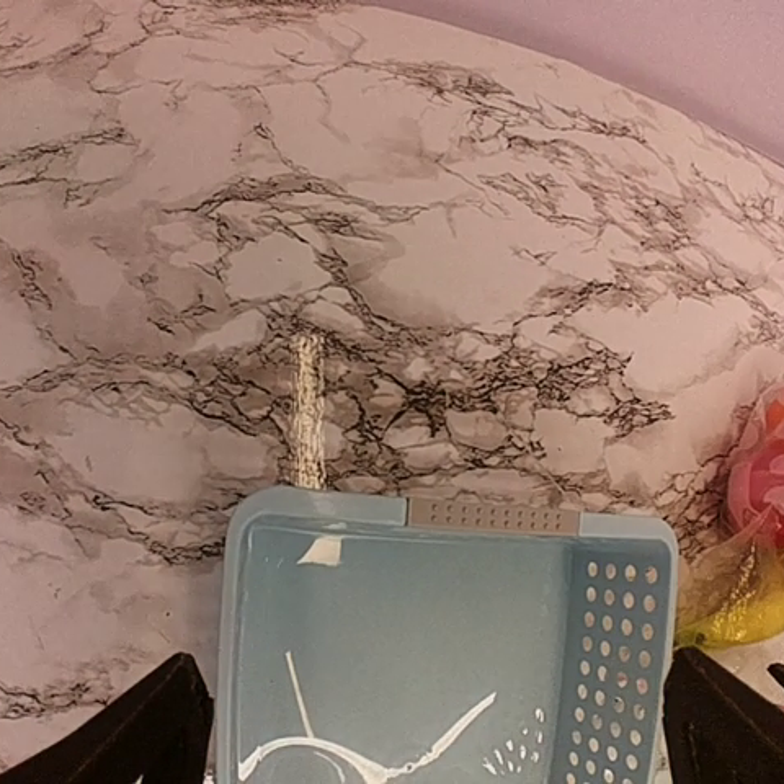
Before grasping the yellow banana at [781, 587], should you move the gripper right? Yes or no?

Yes.

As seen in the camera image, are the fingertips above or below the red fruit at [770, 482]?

The fingertips appear below the red fruit at [770, 482] in the camera image.

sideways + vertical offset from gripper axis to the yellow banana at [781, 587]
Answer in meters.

Go 0.25 m to the right and 0.17 m down.

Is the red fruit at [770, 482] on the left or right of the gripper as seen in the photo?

Right.

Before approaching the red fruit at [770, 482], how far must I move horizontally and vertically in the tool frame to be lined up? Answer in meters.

The sideways and vertical offset from the gripper's axis to the red fruit at [770, 482] is 0.24 m to the right and 0.10 m down.

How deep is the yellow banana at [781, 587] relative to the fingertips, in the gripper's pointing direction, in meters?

0.18 m ahead.

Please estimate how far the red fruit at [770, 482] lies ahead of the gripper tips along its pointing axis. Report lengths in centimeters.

About 22 cm along the axis.

